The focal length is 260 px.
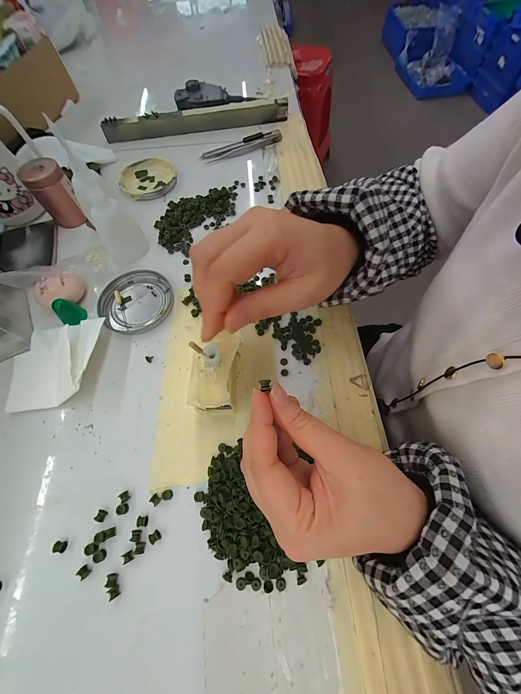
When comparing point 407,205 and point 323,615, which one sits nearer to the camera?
point 323,615

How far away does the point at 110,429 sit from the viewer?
23.9 cm

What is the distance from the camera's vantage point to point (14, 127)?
0.997 feet

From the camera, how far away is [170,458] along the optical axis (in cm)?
22.5

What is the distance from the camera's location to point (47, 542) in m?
0.200

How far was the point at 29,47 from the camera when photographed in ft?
1.345

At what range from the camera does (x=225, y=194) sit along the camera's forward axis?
355 millimetres

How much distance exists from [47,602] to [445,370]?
1.110ft

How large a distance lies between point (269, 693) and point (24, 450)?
25.6 centimetres

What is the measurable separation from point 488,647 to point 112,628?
0.229 m

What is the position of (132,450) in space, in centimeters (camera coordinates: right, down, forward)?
(-11.2, 9.0, 23.0)

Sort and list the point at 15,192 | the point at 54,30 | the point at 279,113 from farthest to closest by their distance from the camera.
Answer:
1. the point at 54,30
2. the point at 279,113
3. the point at 15,192

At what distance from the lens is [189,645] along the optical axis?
177 millimetres

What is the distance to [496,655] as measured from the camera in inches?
5.56

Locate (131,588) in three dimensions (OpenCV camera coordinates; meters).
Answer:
(-0.092, 0.172, 0.189)

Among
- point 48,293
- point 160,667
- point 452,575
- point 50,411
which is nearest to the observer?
point 452,575

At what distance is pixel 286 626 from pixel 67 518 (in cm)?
17.9

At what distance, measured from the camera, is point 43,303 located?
0.924 ft

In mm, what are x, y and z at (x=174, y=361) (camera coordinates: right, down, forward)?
(-87, 15, 263)

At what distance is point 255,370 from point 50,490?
19.6 centimetres

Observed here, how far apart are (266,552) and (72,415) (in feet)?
0.668

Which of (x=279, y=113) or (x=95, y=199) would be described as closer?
(x=95, y=199)
